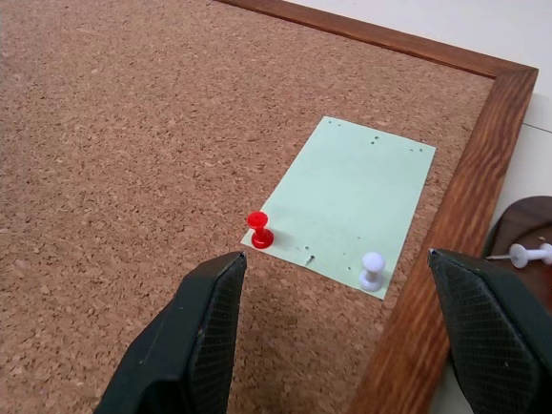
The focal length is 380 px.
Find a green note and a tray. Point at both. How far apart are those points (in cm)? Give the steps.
Green note: pixel (355, 198), depth ≈ 13.8 cm
Tray: pixel (542, 224), depth ≈ 13.3 cm
Difference in the image plane ≈ 6.7 cm
Depth difference = 13.8 - 13.3 = 0.5 cm
Straight-line distance = √(difference in the image plane² + depth difference²) = √(6.7² + 0.5²) = 6.7 cm
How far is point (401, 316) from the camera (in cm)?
10.8
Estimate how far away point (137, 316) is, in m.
0.109
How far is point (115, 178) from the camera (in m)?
0.141
